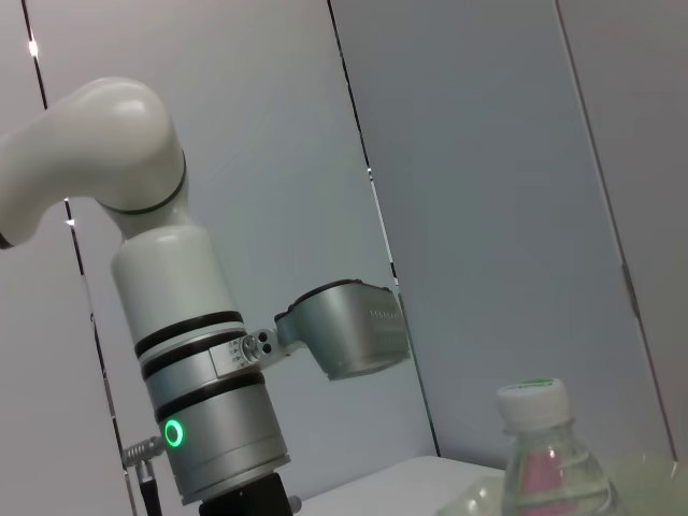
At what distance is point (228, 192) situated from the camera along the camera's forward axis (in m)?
0.87

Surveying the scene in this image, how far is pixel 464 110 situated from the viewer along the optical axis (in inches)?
28.86

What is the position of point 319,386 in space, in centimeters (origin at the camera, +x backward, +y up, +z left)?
(-87.7, -17.2, 4.2)

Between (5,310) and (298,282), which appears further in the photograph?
(298,282)

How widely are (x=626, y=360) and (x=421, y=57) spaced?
0.42 meters

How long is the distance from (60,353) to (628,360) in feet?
2.00

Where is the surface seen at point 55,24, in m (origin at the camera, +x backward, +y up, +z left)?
(-0.814, 0.292, 0.366)

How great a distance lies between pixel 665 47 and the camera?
504 millimetres

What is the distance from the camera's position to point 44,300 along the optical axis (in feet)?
2.49

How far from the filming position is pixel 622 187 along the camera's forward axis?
1.850ft

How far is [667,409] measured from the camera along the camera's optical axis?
0.57 meters

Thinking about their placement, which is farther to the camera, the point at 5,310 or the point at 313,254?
the point at 313,254

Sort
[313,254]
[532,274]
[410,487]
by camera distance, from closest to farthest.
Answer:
[532,274] → [410,487] → [313,254]

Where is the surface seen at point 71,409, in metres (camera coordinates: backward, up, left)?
(-0.755, -0.172, 0.321)

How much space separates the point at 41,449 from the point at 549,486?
2.061 feet

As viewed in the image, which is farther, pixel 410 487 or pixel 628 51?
pixel 410 487

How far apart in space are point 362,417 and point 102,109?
2.117 ft

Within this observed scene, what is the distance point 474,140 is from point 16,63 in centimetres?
55.2

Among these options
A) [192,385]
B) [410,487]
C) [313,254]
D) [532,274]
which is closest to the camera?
[192,385]

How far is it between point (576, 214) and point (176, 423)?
1.419 ft

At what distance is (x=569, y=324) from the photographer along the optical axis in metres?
0.65

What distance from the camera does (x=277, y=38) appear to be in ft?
3.04

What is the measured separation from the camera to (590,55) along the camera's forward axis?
56.8 centimetres
